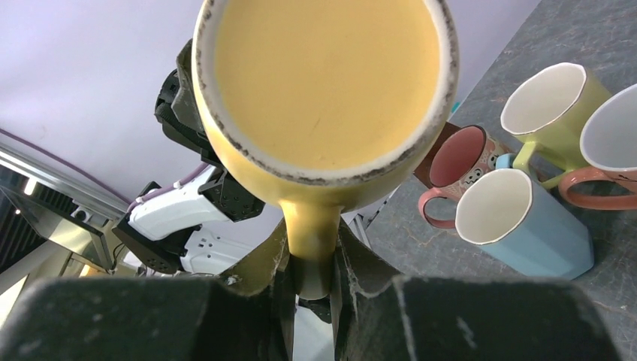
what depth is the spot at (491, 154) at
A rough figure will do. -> 0.35 meters
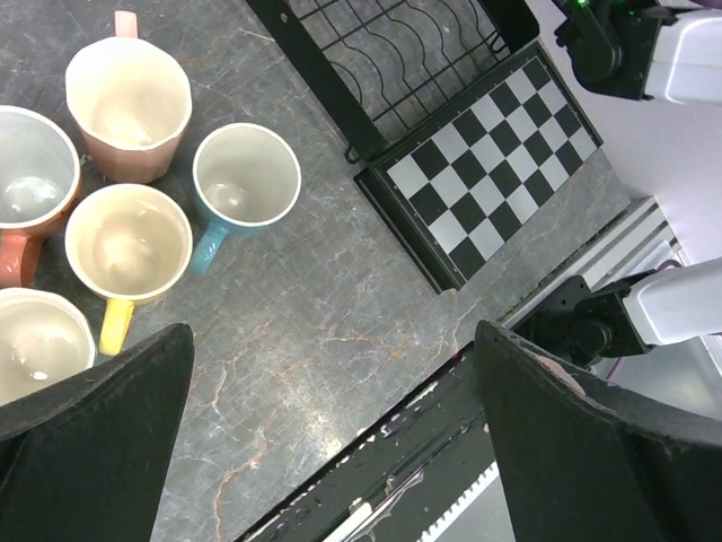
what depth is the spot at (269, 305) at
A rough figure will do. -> 0.46 meters
